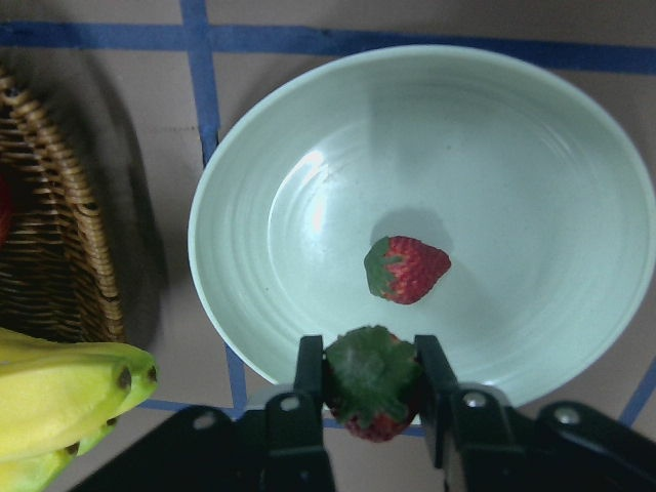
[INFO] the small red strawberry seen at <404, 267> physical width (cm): 3
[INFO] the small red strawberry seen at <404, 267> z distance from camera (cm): 21
